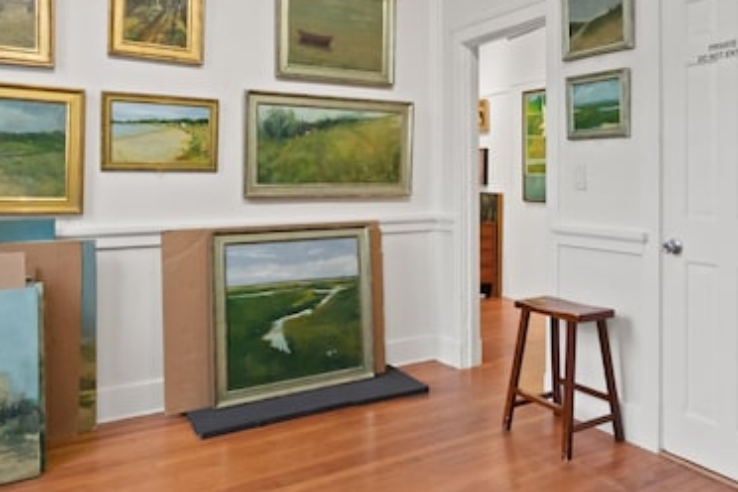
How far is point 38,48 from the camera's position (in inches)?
135

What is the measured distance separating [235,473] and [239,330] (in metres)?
1.01

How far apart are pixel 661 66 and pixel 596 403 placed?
1710 mm

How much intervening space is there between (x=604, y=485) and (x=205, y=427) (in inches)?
77.0

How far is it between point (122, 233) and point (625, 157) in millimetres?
2655

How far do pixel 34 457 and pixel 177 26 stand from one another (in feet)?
7.36

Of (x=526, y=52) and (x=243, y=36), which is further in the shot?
(x=526, y=52)

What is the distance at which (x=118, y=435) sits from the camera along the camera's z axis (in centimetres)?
350

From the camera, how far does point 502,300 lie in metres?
6.65

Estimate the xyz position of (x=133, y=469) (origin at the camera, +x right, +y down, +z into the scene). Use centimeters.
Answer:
(-100, 96, 308)

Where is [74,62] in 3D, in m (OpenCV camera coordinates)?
(-1.51, -0.97, 3.54)

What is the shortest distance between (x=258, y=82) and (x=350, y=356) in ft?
5.81

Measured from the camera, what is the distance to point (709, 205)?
2565mm

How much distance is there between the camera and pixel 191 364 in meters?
3.74

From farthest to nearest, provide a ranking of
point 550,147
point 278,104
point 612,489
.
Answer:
1. point 278,104
2. point 550,147
3. point 612,489

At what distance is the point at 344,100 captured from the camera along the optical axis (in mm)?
4176

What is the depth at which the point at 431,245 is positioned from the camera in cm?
454

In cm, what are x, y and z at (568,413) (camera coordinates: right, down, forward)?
(91, 76, 289)

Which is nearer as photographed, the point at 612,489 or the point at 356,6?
the point at 612,489

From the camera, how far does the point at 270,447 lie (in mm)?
3236

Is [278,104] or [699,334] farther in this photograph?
[278,104]

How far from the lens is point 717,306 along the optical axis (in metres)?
2.57

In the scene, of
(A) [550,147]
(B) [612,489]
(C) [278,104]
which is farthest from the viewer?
(C) [278,104]
